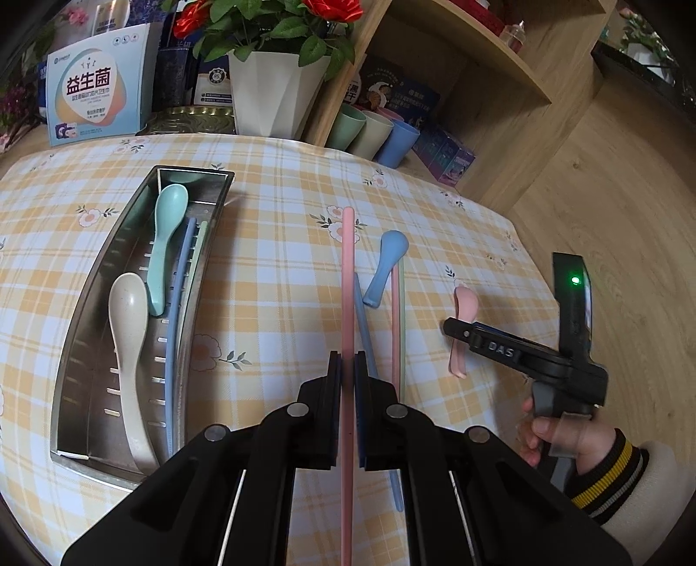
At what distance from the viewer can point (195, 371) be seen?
0.542 feet

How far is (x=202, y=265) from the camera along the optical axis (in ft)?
0.569

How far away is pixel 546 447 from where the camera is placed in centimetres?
14.8

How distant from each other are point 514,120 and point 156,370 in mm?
769

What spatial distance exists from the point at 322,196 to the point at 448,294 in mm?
211

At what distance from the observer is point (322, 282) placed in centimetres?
26.0

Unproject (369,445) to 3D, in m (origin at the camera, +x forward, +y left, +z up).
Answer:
(0.063, -0.006, -0.042)

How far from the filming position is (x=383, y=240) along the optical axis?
32.2 centimetres

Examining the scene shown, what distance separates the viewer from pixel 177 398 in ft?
0.387

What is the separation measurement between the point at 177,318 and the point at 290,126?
1.201ft

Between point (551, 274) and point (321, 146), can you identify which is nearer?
point (321, 146)

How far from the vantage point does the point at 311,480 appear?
151 mm

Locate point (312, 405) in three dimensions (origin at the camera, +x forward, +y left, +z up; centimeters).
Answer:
(7.7, 1.0, -3.6)

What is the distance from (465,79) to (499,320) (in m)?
0.723

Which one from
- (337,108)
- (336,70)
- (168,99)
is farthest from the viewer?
(168,99)

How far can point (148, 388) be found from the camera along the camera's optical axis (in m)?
0.142

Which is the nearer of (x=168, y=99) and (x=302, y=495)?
(x=302, y=495)

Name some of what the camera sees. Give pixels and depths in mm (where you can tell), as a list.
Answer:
- pink chopstick [347,278]: 148 mm
- steel tray [87,331]
- pale green chopstick [403,321]: 267 mm
- cream spoon [128,348]: 141 mm
- pink spoon [464,304]: 306 mm
- white flowerpot [274,91]: 311 mm
